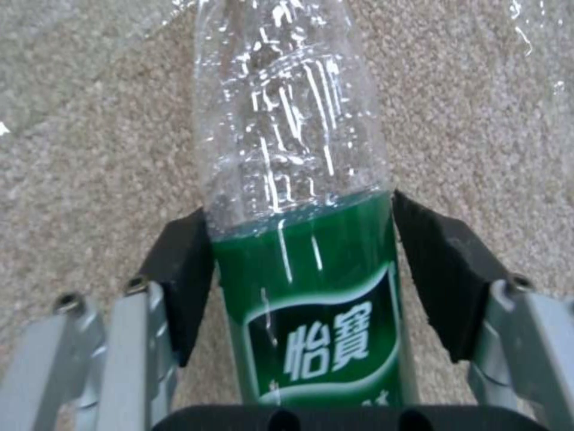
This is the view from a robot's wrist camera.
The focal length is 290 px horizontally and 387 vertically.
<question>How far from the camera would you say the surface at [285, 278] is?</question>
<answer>roughly 89 mm</answer>
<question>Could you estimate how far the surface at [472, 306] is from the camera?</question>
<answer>roughly 80 mm</answer>
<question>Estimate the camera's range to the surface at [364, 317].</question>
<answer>roughly 91 mm</answer>
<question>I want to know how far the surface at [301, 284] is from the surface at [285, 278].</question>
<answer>roughly 5 mm</answer>
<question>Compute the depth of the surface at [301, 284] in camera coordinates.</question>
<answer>roughly 89 mm</answer>
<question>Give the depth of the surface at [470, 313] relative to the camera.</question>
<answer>roughly 80 mm</answer>
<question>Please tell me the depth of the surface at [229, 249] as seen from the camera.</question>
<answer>roughly 93 mm</answer>
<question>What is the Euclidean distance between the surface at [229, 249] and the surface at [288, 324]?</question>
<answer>roughly 25 mm</answer>
